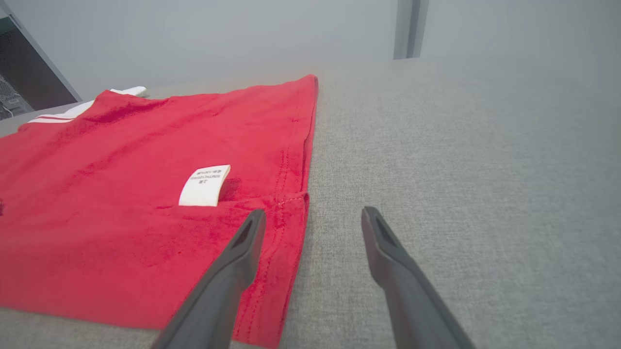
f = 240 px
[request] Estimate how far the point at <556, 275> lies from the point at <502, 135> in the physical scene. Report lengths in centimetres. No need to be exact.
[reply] 11 centimeters.
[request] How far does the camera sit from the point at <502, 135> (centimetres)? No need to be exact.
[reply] 17 centimeters.
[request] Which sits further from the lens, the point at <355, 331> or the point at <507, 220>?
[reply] The point at <507, 220>.
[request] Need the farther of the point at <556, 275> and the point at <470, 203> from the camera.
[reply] The point at <470, 203>.
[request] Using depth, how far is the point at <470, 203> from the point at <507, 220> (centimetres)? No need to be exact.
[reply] 2 centimeters.
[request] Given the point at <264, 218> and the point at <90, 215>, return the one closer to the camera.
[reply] The point at <264, 218>.
